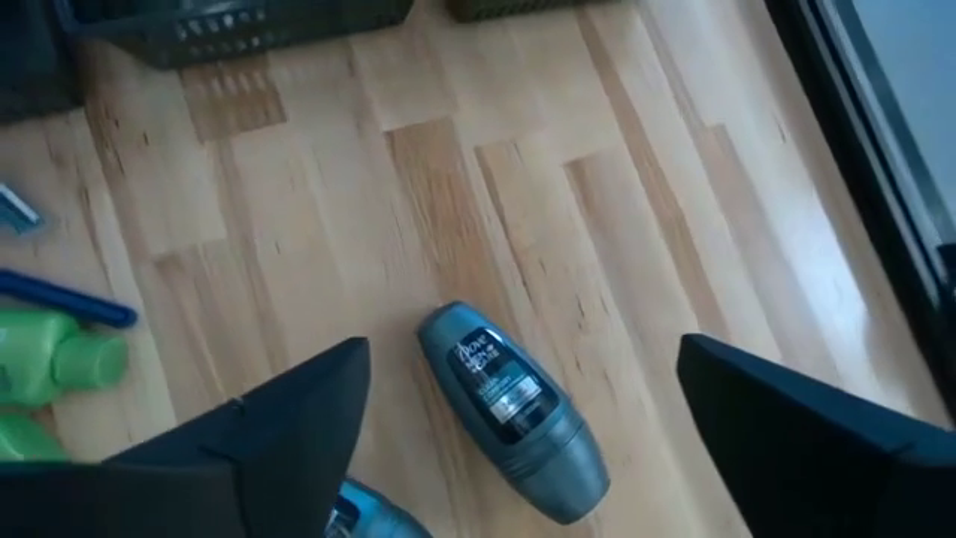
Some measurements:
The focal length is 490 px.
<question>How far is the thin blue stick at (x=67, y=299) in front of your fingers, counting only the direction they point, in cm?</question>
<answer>Around 9.0 cm</answer>
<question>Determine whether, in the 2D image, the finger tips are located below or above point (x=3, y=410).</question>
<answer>Above</answer>
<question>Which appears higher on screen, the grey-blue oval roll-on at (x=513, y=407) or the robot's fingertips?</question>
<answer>The robot's fingertips</answer>
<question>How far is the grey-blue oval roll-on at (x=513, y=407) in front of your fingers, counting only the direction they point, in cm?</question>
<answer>Around 7.6 cm</answer>
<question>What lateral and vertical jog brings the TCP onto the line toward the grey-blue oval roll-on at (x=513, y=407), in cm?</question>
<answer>0.0 cm left; 7.0 cm down</answer>
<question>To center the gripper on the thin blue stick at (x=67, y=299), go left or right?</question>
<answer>Left</answer>
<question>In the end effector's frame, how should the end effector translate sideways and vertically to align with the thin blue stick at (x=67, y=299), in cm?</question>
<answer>18.9 cm left; 2.8 cm down</answer>
